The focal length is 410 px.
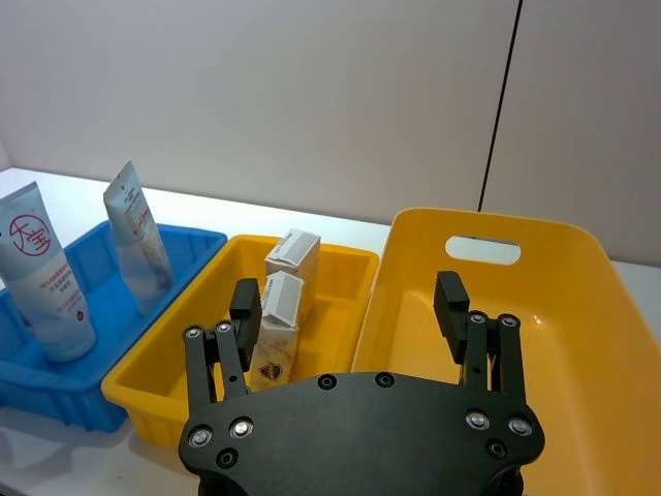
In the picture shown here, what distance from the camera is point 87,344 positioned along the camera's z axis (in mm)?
413

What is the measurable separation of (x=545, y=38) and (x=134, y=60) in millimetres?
596

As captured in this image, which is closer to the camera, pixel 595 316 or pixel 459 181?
pixel 595 316

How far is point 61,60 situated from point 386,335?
709mm

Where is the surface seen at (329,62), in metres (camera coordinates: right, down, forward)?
(-0.004, -0.263, 0.573)

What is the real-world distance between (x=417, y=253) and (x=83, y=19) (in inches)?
24.84

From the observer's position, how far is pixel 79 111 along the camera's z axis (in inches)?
28.97

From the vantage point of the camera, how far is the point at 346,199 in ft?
2.266

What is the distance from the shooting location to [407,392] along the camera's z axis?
0.116 m

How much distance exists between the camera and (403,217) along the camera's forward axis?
1.451ft

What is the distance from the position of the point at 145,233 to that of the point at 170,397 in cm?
16.0

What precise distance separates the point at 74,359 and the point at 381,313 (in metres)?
0.316

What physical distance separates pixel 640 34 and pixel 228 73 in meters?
0.525

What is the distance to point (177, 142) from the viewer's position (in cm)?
72.1

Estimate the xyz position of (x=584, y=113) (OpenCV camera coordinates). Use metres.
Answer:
(0.310, -0.166, 0.495)

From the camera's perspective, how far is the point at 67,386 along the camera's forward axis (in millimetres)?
301

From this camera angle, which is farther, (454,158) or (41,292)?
(454,158)

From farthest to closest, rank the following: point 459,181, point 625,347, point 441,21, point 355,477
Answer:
point 459,181
point 441,21
point 625,347
point 355,477

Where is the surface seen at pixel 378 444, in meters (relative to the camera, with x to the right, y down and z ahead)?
(0.012, 0.050, 0.103)

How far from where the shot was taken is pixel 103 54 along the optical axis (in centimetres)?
65.4

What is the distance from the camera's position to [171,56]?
625 mm

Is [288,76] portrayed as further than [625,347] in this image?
Yes

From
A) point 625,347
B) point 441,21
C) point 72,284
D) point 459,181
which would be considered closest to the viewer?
point 625,347
